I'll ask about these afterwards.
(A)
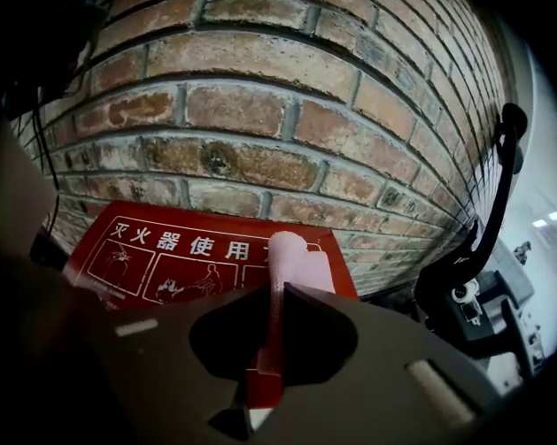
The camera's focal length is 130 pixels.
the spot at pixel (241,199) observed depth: 18.1 centimeters
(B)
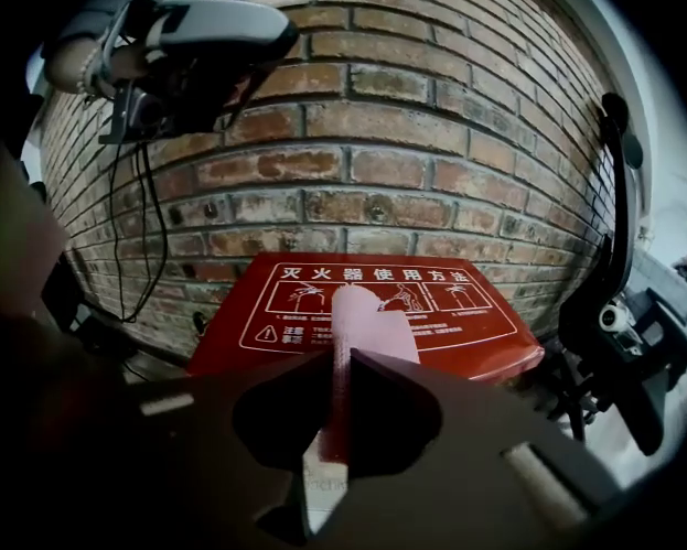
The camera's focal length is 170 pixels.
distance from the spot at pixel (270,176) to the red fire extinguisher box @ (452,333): 28.9 centimeters
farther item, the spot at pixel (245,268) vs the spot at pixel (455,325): The spot at pixel (245,268)
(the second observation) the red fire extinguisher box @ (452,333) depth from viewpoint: 13.7 centimeters
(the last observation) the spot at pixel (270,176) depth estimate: 20.3 centimeters
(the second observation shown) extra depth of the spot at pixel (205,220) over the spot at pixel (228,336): 10.2 centimeters
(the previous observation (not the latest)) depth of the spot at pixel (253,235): 15.6 centimeters
